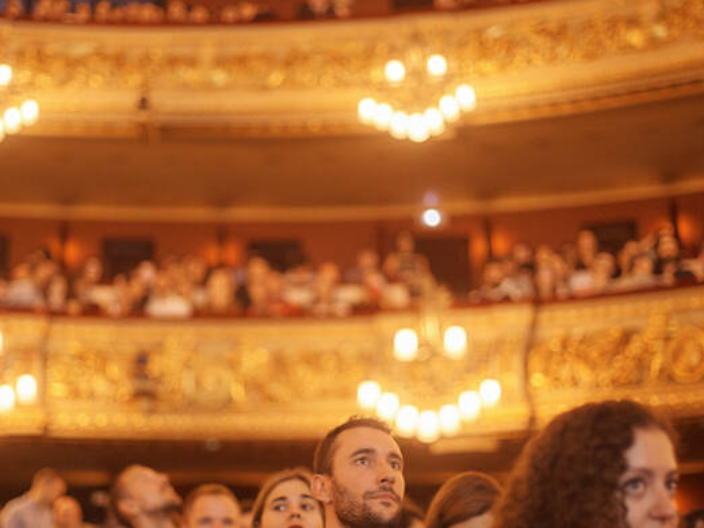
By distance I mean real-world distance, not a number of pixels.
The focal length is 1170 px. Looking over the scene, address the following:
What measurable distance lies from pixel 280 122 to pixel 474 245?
10.7ft

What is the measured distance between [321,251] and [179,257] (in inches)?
94.3

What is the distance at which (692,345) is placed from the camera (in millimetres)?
10169

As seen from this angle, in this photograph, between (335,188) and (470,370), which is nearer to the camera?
(470,370)

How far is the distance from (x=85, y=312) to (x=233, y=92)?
3029 millimetres

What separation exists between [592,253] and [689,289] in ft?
5.26

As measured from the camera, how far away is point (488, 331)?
1082 cm

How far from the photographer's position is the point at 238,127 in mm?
12393

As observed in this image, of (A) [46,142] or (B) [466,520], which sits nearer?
(B) [466,520]

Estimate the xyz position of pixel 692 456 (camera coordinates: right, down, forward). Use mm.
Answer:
(3304, 1873, 11383)

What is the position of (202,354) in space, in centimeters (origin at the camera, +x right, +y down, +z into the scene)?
(-142, 86, 1107)

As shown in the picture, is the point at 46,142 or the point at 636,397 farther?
the point at 46,142

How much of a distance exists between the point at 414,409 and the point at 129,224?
5893 mm

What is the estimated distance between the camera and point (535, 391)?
10.7m

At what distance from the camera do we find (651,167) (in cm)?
1345

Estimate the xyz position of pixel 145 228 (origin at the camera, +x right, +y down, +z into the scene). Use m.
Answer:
(-2.58, -0.45, 14.54)

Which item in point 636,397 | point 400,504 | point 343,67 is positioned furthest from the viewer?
point 343,67

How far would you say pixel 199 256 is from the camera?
14.4 meters

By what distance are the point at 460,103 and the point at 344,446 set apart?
8.73m

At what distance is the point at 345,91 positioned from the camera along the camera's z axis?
12421 mm

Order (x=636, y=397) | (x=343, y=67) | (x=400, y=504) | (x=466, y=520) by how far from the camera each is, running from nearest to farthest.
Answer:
(x=400, y=504) < (x=466, y=520) < (x=636, y=397) < (x=343, y=67)

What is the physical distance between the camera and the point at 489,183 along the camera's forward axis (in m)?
13.9

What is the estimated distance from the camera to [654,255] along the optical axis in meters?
10.9
